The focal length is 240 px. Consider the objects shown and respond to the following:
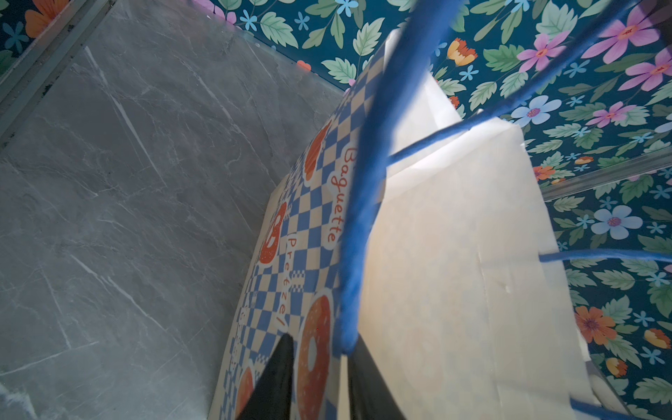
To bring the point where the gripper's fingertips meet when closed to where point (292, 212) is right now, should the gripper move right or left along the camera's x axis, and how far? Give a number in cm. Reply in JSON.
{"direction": "left", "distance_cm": 2.0}

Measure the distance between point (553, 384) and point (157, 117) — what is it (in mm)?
464

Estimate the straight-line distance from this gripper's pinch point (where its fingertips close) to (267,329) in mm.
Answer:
59

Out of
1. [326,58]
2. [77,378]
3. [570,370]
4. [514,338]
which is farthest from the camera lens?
[326,58]

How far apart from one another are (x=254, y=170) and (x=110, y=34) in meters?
0.263

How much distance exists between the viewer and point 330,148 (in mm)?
124

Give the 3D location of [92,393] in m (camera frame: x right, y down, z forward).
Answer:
(-0.227, 0.167, 0.229)

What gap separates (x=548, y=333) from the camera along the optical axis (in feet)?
0.451

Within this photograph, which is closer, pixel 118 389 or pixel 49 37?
pixel 118 389

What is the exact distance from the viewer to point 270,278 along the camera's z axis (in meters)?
0.160

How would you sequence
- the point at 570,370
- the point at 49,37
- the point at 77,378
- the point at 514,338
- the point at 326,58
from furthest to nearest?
the point at 326,58 → the point at 49,37 → the point at 77,378 → the point at 514,338 → the point at 570,370

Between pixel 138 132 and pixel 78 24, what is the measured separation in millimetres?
188

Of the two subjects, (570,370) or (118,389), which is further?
(118,389)

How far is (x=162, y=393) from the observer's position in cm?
25.1

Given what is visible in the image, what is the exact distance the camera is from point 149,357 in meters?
0.255

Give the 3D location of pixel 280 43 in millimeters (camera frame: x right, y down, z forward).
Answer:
(-87, -316, 468)

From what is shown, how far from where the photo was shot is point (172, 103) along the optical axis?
0.343 metres

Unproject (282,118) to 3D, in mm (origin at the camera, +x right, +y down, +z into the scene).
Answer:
(-74, -160, 427)

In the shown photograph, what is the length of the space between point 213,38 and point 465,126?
1.469 feet

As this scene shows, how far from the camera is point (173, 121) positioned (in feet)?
1.103

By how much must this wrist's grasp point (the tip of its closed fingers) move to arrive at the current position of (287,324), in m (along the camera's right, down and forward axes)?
(-0.017, 0.002, 0.023)

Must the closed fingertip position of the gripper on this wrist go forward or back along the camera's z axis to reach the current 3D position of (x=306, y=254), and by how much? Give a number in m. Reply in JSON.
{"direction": "forward", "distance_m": 0.025}

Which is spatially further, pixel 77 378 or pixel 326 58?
pixel 326 58

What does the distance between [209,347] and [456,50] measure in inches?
23.94

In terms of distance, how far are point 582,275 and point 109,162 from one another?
1.141 meters

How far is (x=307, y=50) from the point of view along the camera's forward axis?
0.474 meters

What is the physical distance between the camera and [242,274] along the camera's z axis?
321 mm
